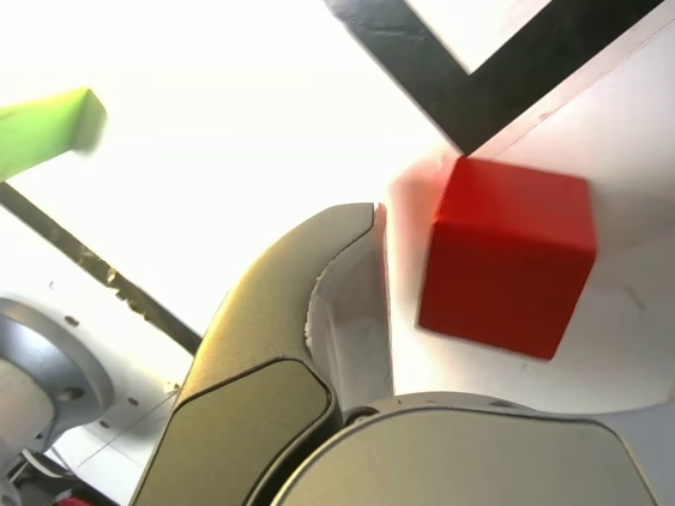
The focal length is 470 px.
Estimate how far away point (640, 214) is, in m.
0.14
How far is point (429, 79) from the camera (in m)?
0.14
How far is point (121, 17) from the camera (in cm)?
15.4
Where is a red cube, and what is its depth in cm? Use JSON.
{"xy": [510, 259], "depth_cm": 11.5}
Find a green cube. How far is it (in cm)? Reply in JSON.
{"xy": [43, 132], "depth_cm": 17.3}
